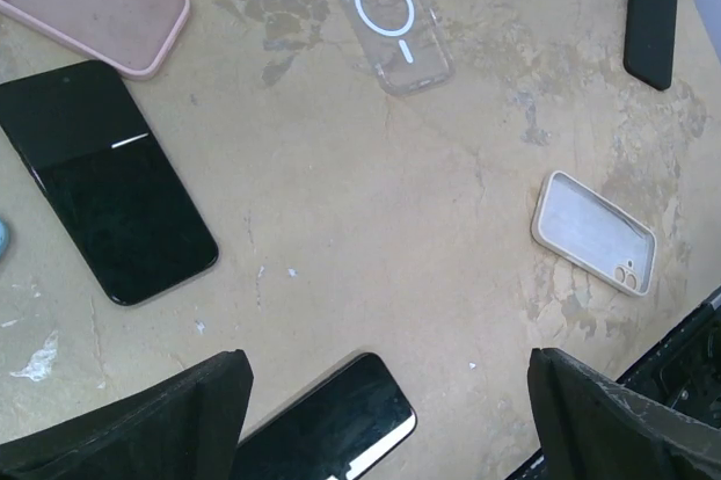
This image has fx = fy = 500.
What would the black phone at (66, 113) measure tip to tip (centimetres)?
roughly 14.7 centimetres

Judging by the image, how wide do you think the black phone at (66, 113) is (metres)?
roughly 0.071 metres

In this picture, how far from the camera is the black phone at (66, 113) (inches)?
roughly 11.8 inches

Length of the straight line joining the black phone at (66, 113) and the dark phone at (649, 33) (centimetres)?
roughly 58.3 centimetres

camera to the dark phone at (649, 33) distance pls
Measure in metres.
roughly 0.572 metres

